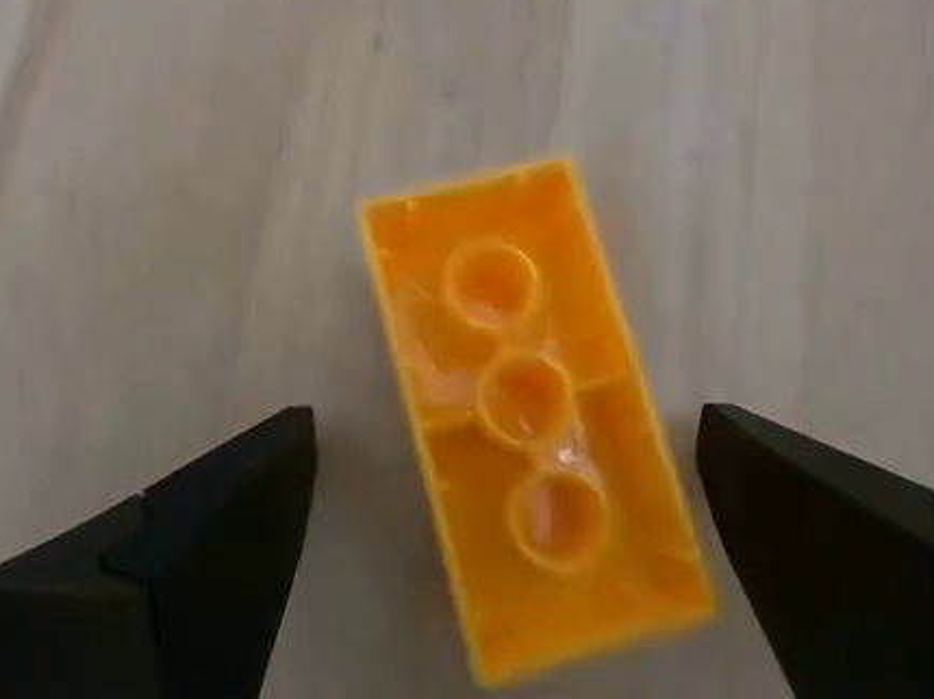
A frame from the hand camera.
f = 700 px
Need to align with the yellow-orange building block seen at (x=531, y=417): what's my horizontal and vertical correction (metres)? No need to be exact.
0.00 meters right, then 0.01 meters up
